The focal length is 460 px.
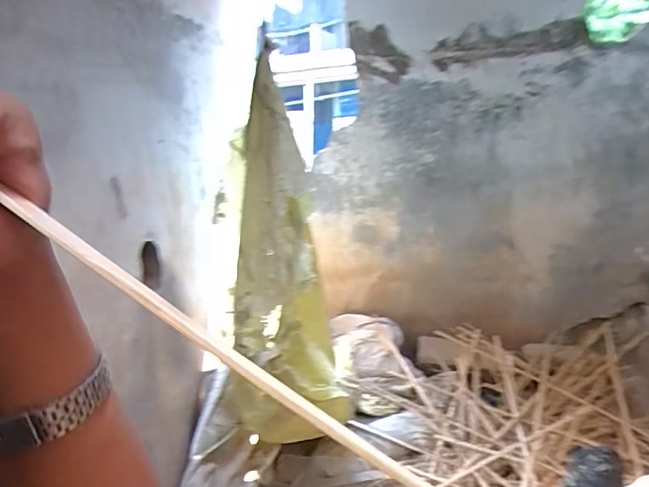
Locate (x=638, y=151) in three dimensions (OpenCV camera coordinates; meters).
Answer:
(0.850, -0.248, 1.242)

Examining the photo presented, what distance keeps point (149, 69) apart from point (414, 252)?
101.5cm

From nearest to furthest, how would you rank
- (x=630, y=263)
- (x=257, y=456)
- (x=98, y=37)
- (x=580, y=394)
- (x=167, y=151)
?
(x=98, y=37) < (x=167, y=151) < (x=257, y=456) < (x=580, y=394) < (x=630, y=263)

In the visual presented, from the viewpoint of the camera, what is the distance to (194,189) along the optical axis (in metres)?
1.003

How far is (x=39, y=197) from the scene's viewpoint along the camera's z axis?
0.612 feet

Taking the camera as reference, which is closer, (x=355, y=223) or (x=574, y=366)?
(x=574, y=366)

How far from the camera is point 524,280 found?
1484 millimetres

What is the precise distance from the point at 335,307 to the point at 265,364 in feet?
3.198

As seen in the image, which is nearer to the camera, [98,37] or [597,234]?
[98,37]

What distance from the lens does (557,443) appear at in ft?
3.406

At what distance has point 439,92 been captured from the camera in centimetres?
132.7

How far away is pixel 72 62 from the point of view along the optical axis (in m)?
0.582

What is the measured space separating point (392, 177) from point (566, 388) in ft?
2.487

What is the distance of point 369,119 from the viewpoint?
1.414 meters

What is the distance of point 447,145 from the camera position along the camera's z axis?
4.532ft

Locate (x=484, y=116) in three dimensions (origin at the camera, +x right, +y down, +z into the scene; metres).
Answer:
(0.468, -0.372, 1.343)

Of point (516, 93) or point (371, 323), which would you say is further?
point (371, 323)

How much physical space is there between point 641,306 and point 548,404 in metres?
0.510

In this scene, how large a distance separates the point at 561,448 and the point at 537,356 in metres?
0.385

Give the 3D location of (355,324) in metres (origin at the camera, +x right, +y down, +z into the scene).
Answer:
(0.100, 0.264, 1.502)

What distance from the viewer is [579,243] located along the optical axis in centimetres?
139.1

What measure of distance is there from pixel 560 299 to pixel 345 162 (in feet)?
2.663

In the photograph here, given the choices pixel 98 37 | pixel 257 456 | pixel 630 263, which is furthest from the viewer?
pixel 630 263
